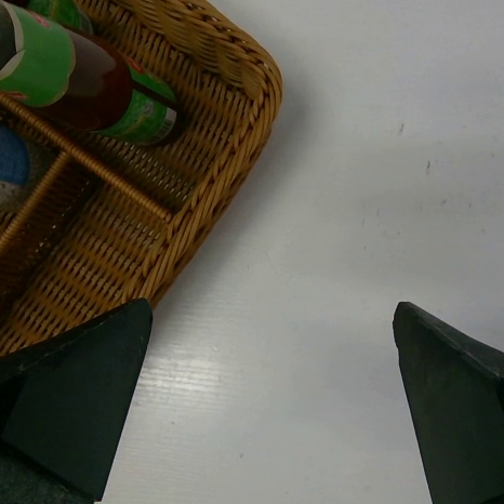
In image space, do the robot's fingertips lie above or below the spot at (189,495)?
Above.
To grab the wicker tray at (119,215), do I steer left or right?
Left.
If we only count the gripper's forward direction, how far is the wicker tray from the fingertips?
Approximately 158 mm.
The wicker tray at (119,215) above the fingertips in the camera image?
Yes.
